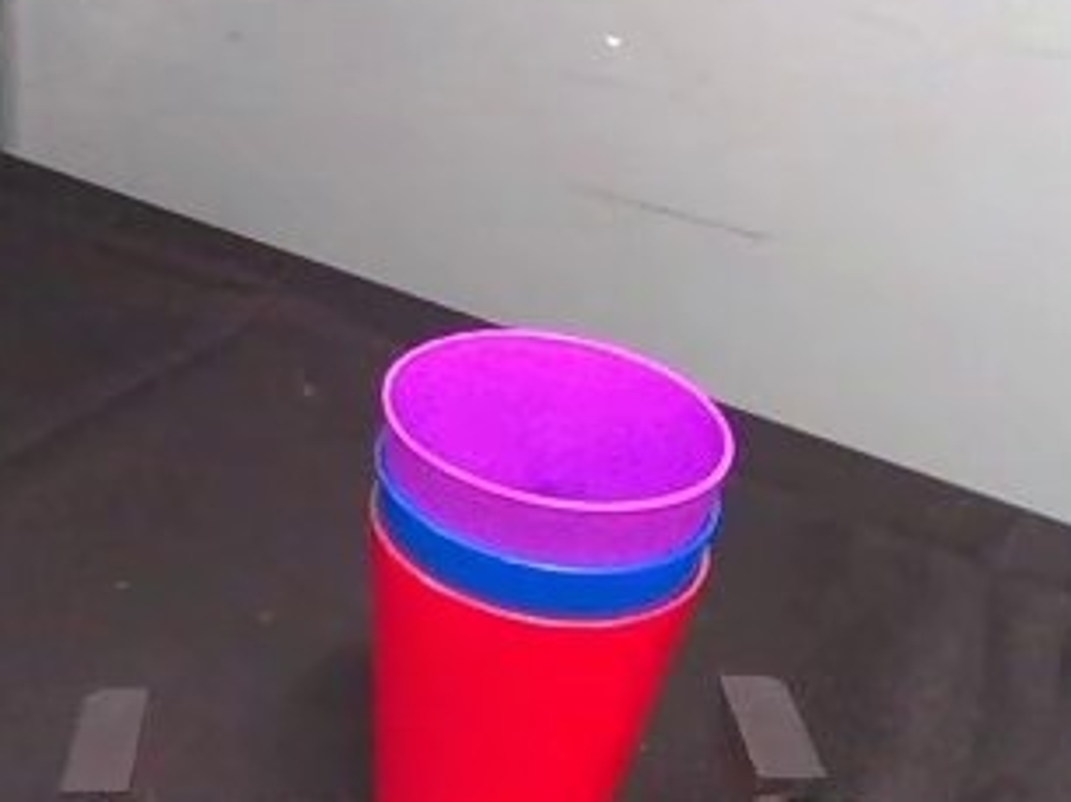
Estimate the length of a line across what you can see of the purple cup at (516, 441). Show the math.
True span: about 6.2 cm
Edge pixels: (388, 418), (722, 479)
Span in pixels = sqrt((722 - 388)^2 + (479 - 418)^2) = 340 px
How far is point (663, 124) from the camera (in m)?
0.767
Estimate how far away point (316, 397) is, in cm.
46.0
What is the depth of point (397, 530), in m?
0.241
